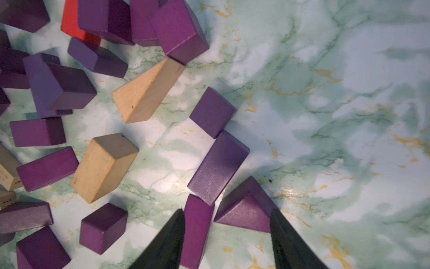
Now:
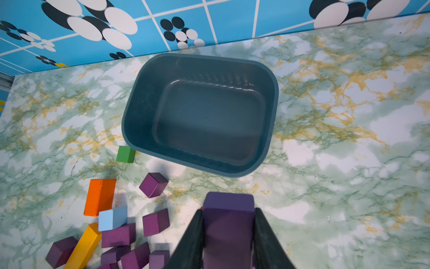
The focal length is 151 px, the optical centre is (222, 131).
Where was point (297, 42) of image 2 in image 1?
out of view
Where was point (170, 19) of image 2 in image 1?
out of view
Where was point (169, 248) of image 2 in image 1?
[61, 52]
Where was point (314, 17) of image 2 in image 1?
out of view
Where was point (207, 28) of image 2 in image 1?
out of view
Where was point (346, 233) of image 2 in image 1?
out of view
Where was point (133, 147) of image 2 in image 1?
out of view
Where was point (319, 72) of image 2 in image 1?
out of view
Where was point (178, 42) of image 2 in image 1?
out of view
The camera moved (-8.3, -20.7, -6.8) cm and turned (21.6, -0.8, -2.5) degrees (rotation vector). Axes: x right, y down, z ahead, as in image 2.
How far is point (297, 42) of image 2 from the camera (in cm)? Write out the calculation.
In image 1: out of view, so can't triangulate
Depth by eye ≈ 29.1 cm
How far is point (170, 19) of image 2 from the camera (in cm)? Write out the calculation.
In image 1: out of view, so can't triangulate
Depth by eye ≈ 29.6 cm
